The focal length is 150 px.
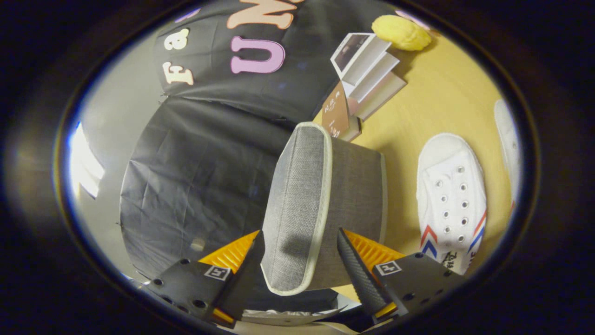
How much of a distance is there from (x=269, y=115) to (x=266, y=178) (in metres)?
0.522

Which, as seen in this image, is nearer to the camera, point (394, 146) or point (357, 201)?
point (357, 201)

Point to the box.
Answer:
(358, 186)

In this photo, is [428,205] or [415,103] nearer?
[428,205]

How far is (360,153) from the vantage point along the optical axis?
0.763ft

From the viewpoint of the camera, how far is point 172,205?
0.732 m

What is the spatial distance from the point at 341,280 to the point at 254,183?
0.834 metres

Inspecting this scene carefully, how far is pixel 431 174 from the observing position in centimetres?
15.7

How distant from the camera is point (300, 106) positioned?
91.5 cm

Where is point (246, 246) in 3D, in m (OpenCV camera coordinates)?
(-0.045, 0.069, 0.106)

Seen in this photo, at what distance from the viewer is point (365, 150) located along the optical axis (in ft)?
0.788

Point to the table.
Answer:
(442, 93)

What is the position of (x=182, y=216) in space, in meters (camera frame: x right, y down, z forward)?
(-0.773, 0.323, 0.735)

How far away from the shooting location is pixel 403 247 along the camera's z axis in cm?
17.2

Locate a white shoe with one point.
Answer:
[448, 200]

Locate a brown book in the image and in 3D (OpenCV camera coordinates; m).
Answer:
(337, 114), at (0.113, -0.212, 0.434)

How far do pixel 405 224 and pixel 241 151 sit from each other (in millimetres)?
973

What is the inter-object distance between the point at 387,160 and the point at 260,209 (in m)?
0.781

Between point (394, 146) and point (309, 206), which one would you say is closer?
point (309, 206)

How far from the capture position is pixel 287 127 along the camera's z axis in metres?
1.047

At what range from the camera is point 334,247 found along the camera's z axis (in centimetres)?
16.5
